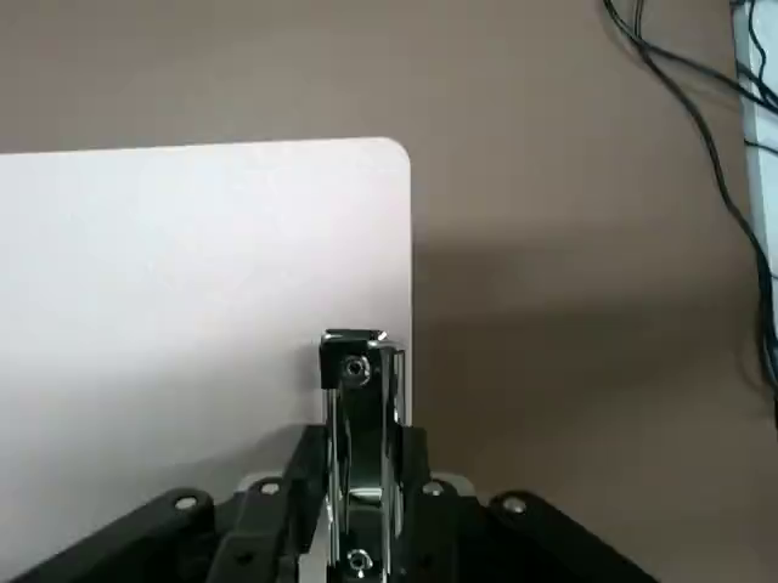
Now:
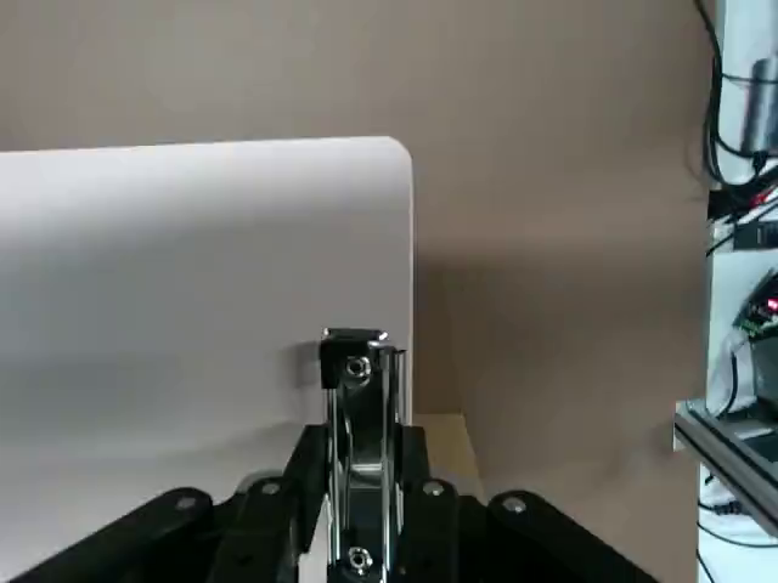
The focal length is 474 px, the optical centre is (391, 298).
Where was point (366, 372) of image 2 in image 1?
moved
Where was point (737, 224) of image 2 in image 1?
out of view
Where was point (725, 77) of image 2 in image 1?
[772, 281]
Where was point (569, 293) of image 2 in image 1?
[612, 523]
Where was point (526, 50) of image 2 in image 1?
[537, 268]
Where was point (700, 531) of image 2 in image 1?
out of view
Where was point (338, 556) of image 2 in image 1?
moved
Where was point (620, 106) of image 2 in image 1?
[651, 319]
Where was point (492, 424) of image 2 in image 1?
out of view
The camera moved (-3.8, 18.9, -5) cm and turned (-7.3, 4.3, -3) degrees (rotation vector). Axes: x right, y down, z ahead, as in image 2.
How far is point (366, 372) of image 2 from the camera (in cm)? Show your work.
In image 1: it moved, so can't triangulate
Depth by eye ~ 14.3 cm
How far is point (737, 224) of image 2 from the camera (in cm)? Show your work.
In image 1: out of view, so can't triangulate
Depth by eye ~ 56.3 cm
